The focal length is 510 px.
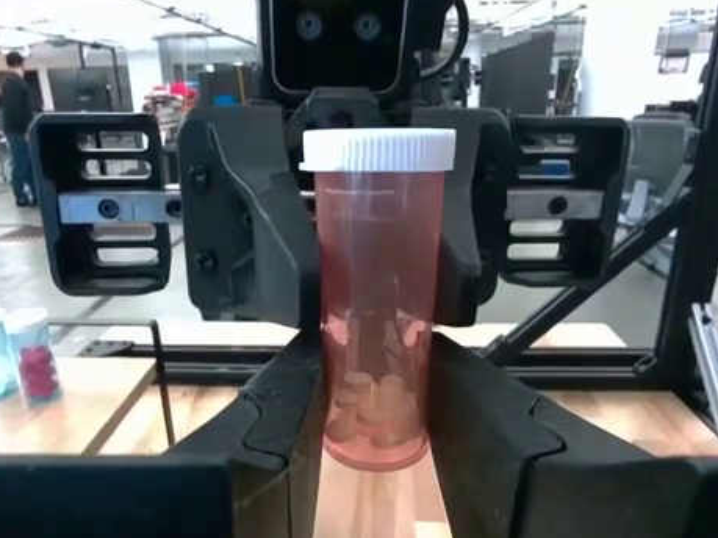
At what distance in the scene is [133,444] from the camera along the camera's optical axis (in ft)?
1.700

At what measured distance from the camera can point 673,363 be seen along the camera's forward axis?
0.590 m

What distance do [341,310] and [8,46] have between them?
18.737 feet

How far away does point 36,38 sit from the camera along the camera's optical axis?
14.516 ft

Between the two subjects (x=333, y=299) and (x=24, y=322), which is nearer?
(x=333, y=299)

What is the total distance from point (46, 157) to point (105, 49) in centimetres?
538.2

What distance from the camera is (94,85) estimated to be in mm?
4627

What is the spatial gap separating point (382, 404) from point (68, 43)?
18.239 feet

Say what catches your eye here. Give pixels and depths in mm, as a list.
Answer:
- pink medicine bottle [377, 343]: 100 mm

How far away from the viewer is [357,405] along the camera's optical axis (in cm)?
10.4

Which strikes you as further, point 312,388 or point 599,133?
point 599,133

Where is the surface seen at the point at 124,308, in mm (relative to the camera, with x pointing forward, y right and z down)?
(2906, -1382, 234)

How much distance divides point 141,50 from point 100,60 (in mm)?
391

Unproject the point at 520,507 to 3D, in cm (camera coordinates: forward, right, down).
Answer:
(6.3, 2.0, 2.9)

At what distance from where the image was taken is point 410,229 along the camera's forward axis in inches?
3.78

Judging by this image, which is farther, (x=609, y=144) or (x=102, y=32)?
(x=102, y=32)

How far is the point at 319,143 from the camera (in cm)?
9.2

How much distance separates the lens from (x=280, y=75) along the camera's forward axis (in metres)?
0.168
